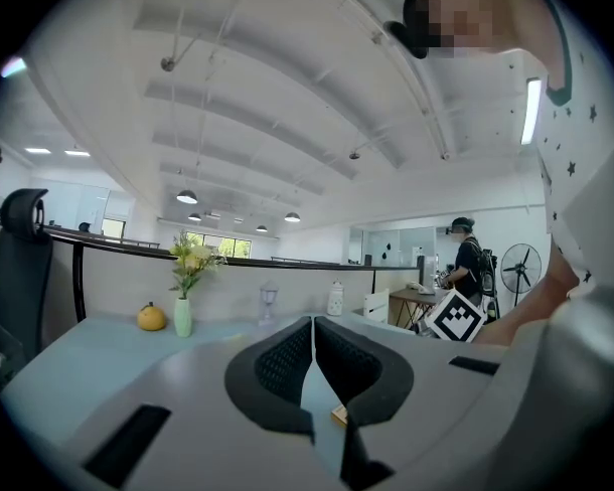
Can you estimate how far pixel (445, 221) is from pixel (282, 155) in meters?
About 4.79 m.

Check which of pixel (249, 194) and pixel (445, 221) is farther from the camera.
Pixel (249, 194).

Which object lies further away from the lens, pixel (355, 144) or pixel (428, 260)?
Pixel (428, 260).

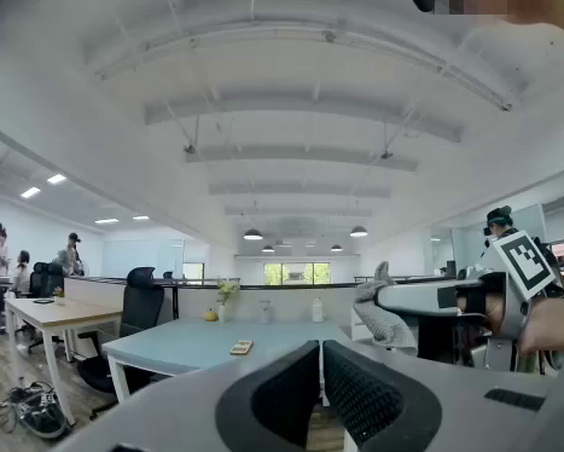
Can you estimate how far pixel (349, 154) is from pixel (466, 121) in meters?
About 2.47 m.

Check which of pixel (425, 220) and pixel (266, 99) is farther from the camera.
Pixel (425, 220).

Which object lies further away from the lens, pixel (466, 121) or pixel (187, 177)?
Pixel (187, 177).

